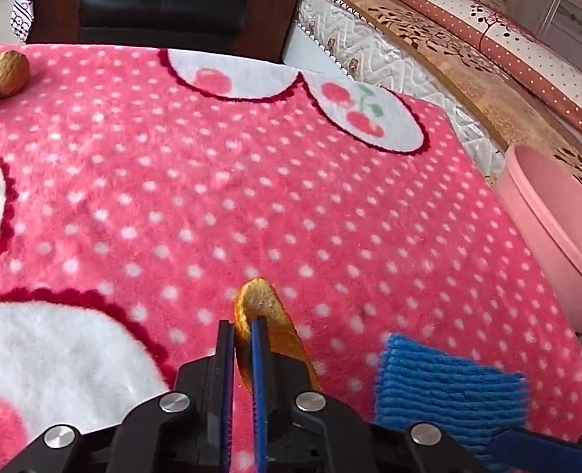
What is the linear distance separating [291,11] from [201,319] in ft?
4.23

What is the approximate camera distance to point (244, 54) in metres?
1.23

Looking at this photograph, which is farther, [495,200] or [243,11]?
[243,11]

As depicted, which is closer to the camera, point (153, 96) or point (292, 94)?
point (153, 96)

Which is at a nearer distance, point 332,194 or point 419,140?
point 332,194

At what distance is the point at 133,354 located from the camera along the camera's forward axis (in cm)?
13.0

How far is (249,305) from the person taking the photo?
0.12 m

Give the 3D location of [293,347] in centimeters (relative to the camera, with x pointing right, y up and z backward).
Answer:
(0.1, -3.9, -12.7)

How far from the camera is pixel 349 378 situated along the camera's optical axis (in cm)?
15.6

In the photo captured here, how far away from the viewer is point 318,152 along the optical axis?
261mm

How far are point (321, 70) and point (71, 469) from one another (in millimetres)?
1180

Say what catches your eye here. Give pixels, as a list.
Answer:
- pink plastic basin (567, 235)
- net (446, 389)

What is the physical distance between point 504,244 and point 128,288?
265mm

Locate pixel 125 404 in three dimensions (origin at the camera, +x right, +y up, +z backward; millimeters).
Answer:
(-58, -62, -116)

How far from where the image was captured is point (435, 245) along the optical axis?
237 mm

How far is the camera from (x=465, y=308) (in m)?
0.21

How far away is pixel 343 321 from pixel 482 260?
13.6cm

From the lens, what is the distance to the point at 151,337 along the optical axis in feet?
0.45
